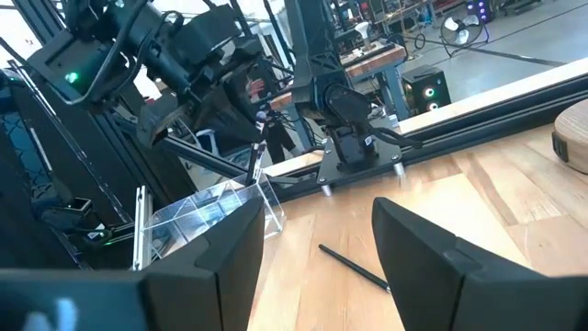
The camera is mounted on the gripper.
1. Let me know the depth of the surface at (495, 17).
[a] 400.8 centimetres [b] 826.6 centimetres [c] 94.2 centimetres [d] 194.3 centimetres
a
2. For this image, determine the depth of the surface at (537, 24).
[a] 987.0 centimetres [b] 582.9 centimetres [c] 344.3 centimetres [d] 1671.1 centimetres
c
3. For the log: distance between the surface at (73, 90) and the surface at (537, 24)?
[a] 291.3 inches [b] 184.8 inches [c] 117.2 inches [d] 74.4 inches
b
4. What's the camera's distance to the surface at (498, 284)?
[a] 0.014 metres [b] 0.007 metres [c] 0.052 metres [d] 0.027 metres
c
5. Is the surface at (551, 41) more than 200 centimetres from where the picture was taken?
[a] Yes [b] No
a
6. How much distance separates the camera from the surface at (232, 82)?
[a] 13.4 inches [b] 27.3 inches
a
